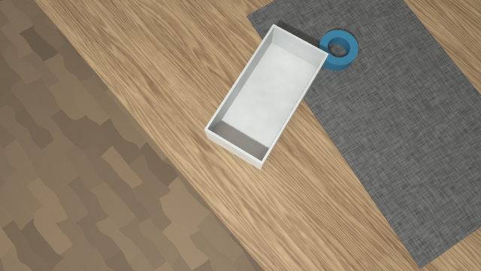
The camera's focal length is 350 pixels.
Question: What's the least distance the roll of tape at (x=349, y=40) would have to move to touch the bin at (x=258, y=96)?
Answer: roughly 0.6cm

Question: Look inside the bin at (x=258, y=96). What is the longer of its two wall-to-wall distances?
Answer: roughly 16.8cm

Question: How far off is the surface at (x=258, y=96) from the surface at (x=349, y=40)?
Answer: roughly 15.3cm

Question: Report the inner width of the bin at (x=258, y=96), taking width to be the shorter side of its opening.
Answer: roughly 7.9cm

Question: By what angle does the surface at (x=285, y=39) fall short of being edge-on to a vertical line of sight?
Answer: roughly 0 deg

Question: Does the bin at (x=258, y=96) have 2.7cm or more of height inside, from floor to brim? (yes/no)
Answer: yes

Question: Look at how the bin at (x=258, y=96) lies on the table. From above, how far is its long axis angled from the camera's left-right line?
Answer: roughly 59 deg

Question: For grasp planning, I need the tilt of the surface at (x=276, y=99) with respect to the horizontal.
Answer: roughly 0 deg

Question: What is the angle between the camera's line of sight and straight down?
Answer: roughly 14 deg

